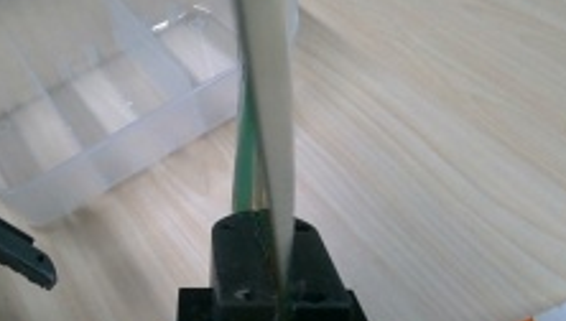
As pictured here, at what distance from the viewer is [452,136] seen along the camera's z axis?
374 mm

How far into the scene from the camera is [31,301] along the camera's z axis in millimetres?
306

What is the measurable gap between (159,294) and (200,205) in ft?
0.21

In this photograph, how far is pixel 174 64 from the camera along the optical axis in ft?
1.25

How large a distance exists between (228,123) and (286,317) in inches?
12.67

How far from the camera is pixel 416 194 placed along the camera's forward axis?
34.5 centimetres

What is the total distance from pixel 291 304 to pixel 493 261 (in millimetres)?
267

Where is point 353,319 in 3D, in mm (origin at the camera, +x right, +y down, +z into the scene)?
(10, 23, 80)

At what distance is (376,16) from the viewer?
0.46 m

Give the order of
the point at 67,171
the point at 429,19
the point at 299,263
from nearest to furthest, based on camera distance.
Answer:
1. the point at 299,263
2. the point at 67,171
3. the point at 429,19

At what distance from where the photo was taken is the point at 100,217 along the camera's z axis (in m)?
0.34

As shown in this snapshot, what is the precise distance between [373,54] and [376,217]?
145mm

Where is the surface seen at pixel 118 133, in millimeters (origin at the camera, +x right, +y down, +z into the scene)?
(-96, -16, 316)

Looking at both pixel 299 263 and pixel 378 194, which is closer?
pixel 299 263

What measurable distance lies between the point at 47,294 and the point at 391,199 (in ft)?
0.70

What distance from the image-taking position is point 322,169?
0.36 meters

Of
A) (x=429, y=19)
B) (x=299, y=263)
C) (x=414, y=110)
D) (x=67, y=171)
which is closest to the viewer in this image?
(x=299, y=263)

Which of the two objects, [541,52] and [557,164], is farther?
[541,52]

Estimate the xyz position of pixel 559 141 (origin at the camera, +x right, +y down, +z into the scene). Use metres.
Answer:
(0.167, -0.010, 0.367)

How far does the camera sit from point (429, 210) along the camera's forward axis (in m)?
0.34

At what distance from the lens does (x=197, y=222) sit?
33.8 centimetres

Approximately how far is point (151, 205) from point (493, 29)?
279mm

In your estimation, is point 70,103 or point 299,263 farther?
point 70,103
